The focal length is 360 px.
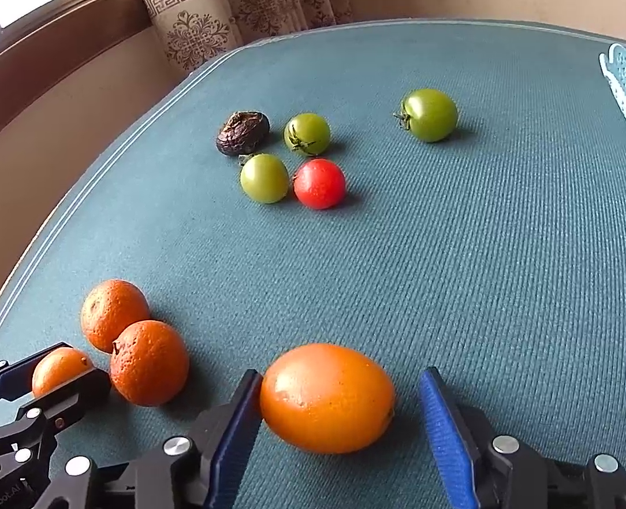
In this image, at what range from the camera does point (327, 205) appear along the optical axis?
0.619 ft

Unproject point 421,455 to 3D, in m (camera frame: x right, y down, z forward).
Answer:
(0.036, 0.068, 0.103)

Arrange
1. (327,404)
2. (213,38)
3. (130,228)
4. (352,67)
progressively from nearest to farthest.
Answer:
(327,404)
(130,228)
(352,67)
(213,38)

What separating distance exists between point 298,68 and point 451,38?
0.18 meters

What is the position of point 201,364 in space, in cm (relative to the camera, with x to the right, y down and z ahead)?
(-5.2, 5.0, 15.3)

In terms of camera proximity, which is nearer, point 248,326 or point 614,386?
point 614,386

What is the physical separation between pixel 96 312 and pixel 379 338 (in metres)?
0.14

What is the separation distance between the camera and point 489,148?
0.631ft

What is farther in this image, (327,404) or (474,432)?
(327,404)

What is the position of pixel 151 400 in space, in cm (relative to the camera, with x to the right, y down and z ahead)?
(-7.0, 6.0, 13.2)

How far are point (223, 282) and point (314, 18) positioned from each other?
43.09 inches

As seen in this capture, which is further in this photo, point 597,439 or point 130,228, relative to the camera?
point 130,228

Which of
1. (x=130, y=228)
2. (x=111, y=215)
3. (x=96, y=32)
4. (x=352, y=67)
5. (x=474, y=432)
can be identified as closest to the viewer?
(x=474, y=432)

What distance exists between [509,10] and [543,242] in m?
1.39

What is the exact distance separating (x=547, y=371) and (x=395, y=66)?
0.30 metres

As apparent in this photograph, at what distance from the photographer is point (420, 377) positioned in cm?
11.3

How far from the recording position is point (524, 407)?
3.97 inches

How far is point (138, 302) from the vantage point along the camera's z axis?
16.5cm

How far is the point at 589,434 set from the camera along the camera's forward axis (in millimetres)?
84

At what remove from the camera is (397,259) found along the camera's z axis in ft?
0.52

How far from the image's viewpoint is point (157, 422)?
14.0 centimetres

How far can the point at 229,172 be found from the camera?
0.25 m

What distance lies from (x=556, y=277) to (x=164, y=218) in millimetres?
240
